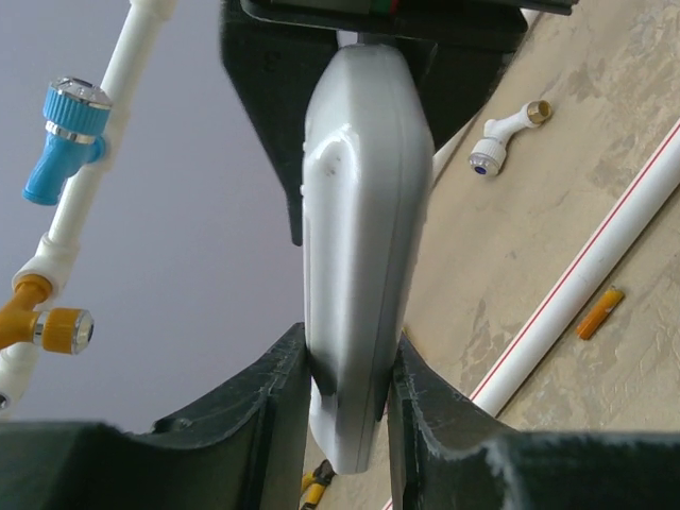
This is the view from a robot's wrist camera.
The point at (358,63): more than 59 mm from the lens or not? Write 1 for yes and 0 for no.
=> 1
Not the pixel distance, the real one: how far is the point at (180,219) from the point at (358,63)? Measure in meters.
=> 0.715
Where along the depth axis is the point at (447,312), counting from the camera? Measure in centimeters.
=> 49.3
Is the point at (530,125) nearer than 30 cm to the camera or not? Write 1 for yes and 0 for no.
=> 0
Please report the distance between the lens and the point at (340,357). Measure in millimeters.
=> 100
